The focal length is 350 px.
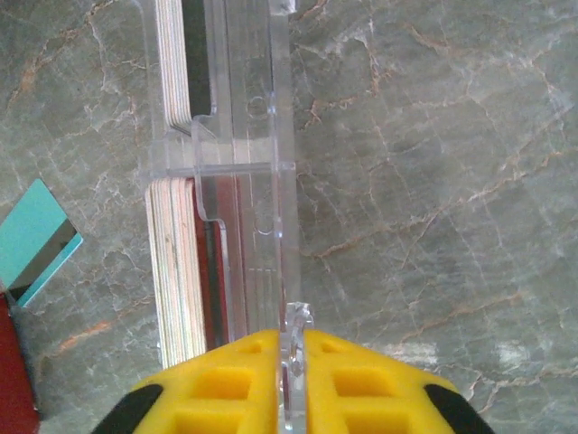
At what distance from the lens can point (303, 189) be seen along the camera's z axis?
179mm

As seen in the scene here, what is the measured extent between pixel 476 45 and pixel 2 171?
29.9 centimetres

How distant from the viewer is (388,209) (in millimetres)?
168

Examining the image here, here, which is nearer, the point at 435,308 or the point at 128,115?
the point at 435,308

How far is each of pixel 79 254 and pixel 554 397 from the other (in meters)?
0.275

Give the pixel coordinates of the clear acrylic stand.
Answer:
(244, 136)

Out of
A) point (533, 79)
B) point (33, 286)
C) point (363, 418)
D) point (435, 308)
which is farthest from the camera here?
point (33, 286)

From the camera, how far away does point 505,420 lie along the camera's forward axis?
6.48 inches

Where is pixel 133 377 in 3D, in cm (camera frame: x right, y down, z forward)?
(-10.6, 10.8, 23.2)

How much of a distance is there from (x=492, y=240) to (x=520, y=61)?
0.075 metres

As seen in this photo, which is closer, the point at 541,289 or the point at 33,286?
the point at 541,289

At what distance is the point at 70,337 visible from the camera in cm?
24.4

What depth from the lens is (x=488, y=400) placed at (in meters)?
0.166

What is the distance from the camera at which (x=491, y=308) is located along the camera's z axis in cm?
16.0

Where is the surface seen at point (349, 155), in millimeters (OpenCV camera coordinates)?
(28, -28, 170)

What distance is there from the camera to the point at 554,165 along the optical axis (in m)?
0.146

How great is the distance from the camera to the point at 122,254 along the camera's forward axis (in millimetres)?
221
